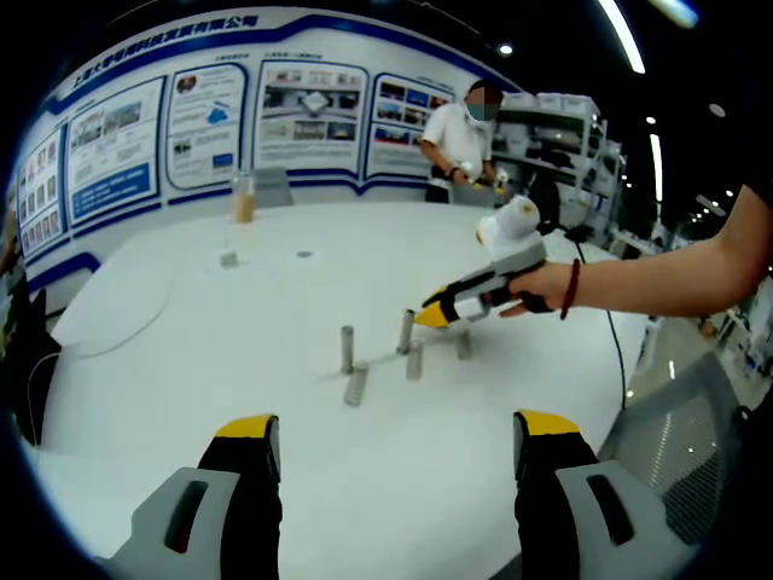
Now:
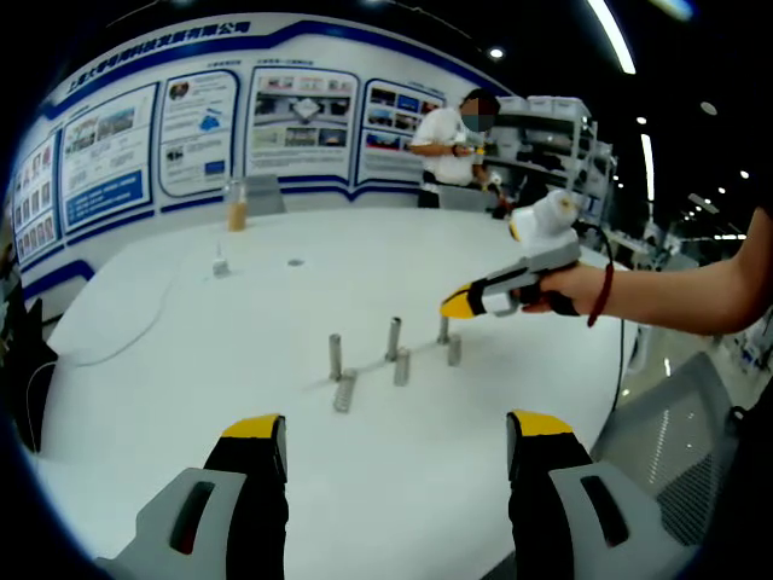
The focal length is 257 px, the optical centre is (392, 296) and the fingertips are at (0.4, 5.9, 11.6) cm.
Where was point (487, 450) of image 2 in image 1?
[493, 448]
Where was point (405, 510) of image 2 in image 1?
[413, 508]
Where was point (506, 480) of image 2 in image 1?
[513, 479]
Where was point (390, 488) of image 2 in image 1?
[400, 485]
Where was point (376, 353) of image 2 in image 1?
[388, 345]
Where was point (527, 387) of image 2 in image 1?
[537, 383]
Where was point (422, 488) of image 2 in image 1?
[430, 486]
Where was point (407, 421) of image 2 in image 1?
[418, 415]
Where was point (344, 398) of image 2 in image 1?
[356, 391]
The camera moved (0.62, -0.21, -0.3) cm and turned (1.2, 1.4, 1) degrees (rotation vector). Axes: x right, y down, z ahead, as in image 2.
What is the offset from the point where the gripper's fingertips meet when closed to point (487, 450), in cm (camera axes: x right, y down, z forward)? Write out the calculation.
Same point in image 1: (493, 448)
Lens distortion: too large to triangulate
Depth ≈ 20.3 cm
Right of the camera ≈ 9.1 cm
Down from the camera ≈ 14.8 cm
From the fingertips = (right, down, depth) − fingertips = (9.1, 14.8, 20.3) − (0.4, 5.9, 11.6) = (8.7, 8.9, 8.7) cm
Between the fingers? no
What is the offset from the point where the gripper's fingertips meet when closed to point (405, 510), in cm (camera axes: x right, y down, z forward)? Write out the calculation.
Same point in image 1: (413, 508)
Lens distortion: too large to triangulate
Depth ≈ 15.0 cm
Right of the camera ≈ 1.0 cm
Down from the camera ≈ 16.8 cm
From the fingertips = (right, down, depth) − fingertips = (1.0, 16.8, 15.0) − (0.4, 5.9, 11.6) = (0.6, 10.9, 3.4) cm
Between the fingers? no
